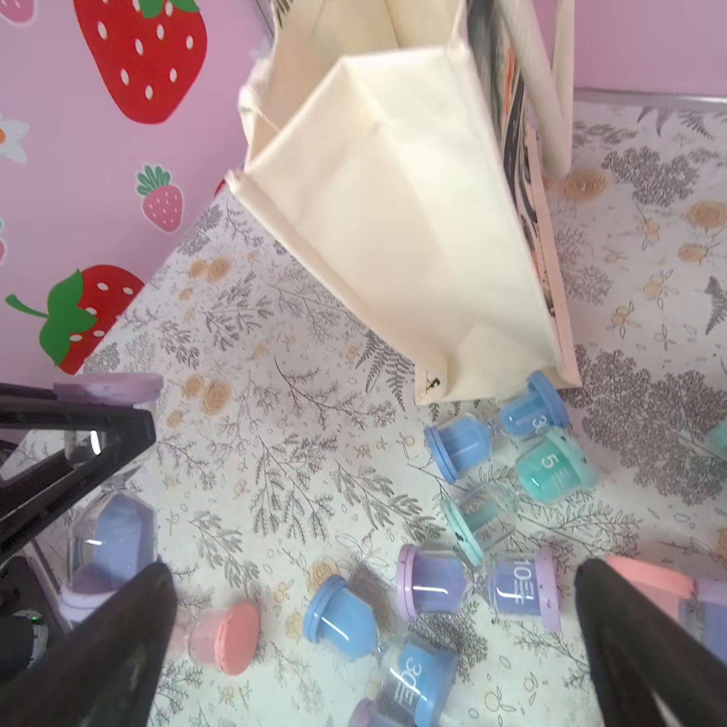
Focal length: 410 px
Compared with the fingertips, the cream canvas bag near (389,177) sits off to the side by 7 mm to the right.
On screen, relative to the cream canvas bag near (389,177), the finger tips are lower.
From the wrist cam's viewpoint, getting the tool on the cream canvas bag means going up.
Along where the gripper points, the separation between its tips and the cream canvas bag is 154 mm.
